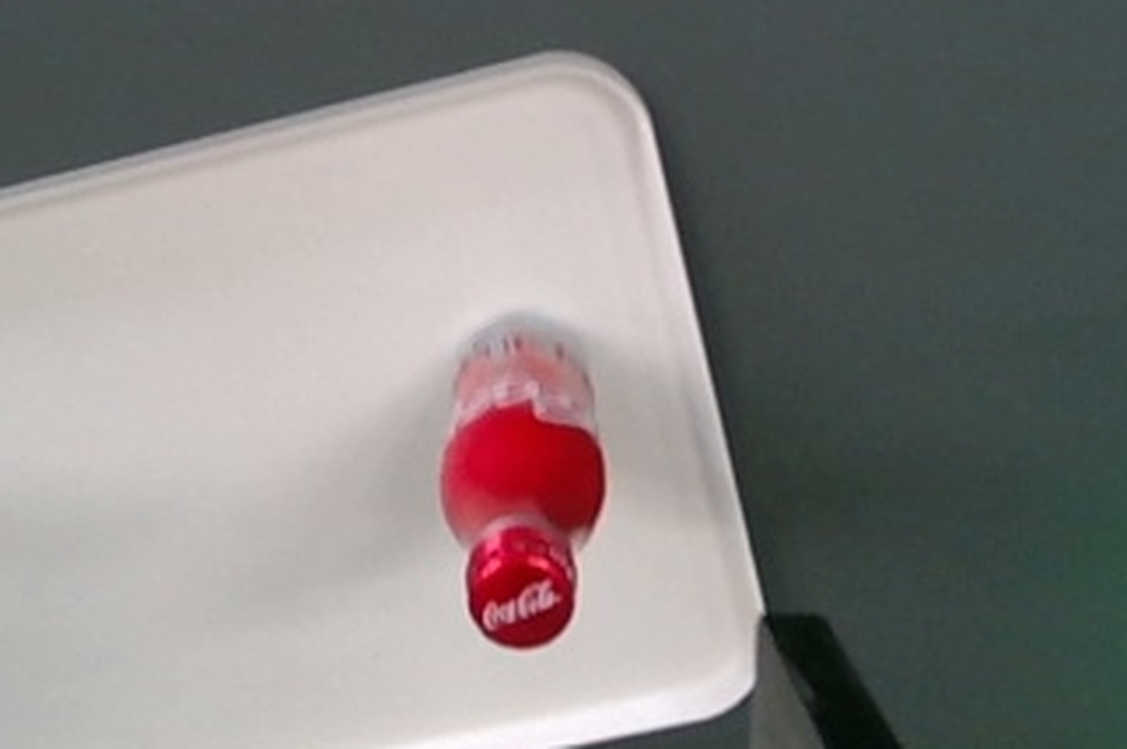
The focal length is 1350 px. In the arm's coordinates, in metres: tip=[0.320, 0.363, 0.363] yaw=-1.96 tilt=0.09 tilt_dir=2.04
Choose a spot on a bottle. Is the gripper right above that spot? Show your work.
Bottle: at (526, 474)
Going straight down, the gripper lands at: (462, 135)
Offset right in the picture: about 0.022 m
Offset up in the picture: about -0.085 m
Picture right, in the arm's axes = (cos(yaw), sin(yaw)) = (cos(-1.96), sin(-1.96)) = (-0.379, -0.925)
Picture up, in the arm's axes = (-sin(yaw), cos(yaw)) = (0.925, -0.379)
Move = offset right * picture right + offset up * picture up = 0.022 * (-0.379, -0.925) + (-0.085) * (0.925, -0.379) = (-0.087, 0.012) m
Goal = tip + move = (0.320, 0.363) + (-0.087, 0.012) = (0.233, 0.375) m
Distance to move = sqrt((-0.087)^2 + 0.012^2) = 0.088 m
Lined up (within 0.02 m)? 0.088 >= 0.02, so no
